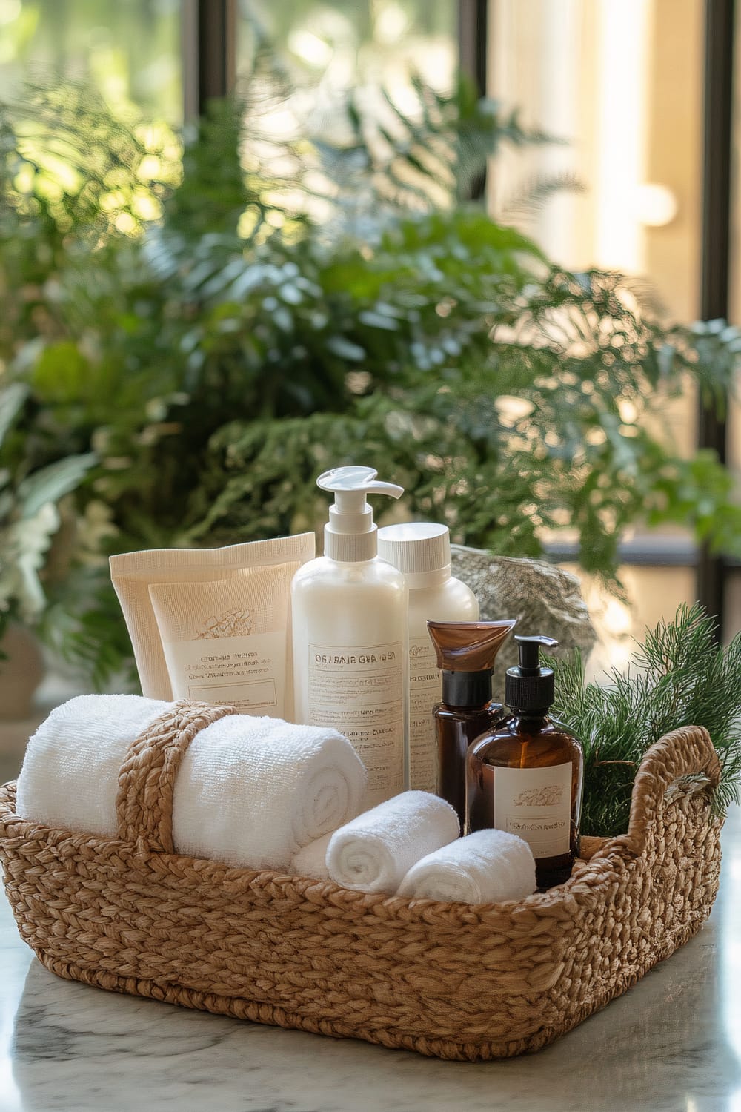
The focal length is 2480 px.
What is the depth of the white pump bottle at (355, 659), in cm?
141.1
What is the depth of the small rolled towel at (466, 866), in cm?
129.2
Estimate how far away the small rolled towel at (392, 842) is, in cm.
130.9
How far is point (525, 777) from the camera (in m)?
1.342
